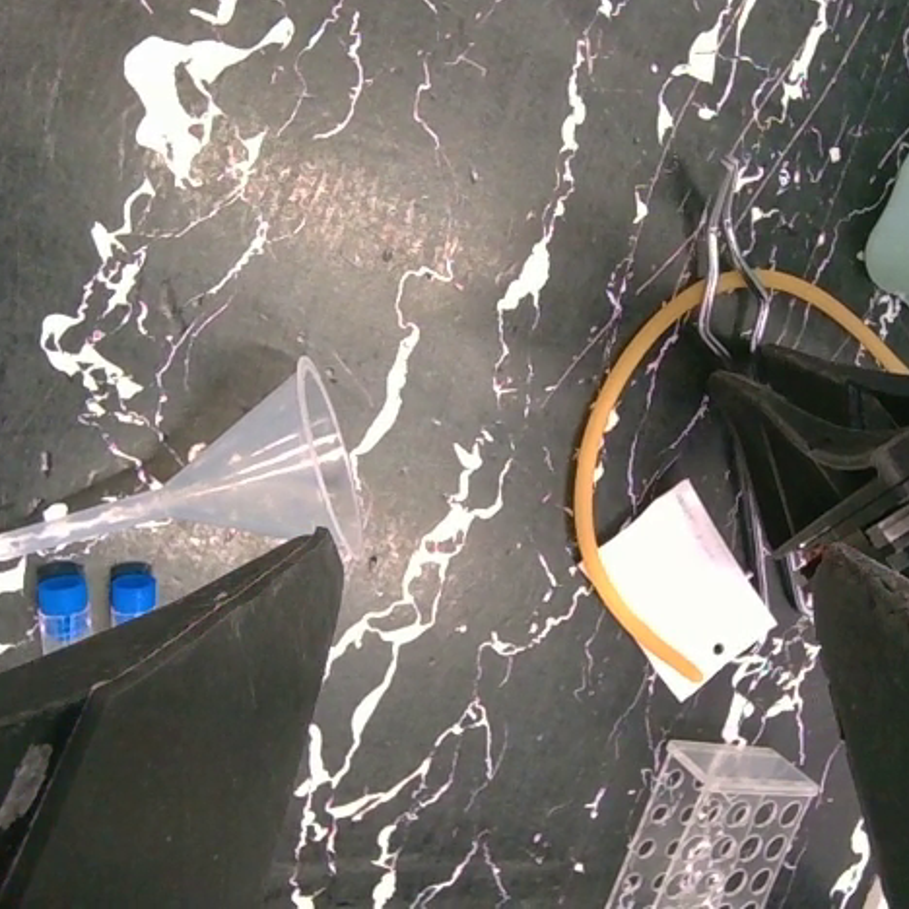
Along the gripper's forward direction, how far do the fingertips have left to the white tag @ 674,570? 11.7 centimetres.
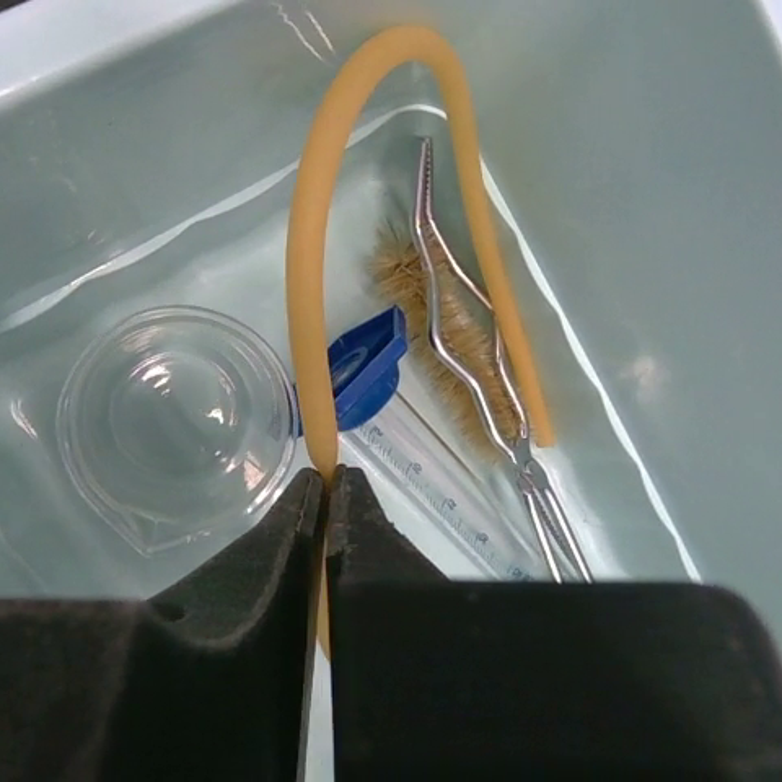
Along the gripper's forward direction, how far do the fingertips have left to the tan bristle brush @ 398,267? 11.3 centimetres.
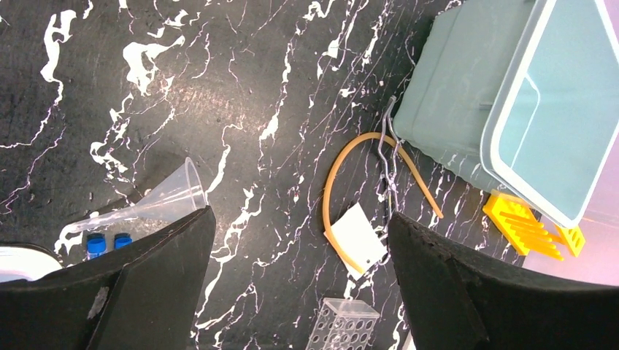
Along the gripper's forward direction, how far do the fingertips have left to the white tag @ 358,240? 11.8 centimetres.
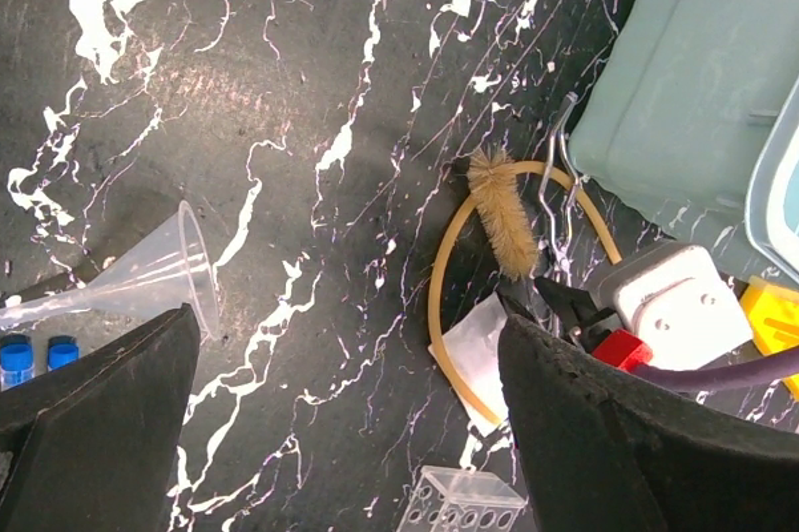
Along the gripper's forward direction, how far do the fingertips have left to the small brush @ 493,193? 17.3 centimetres.
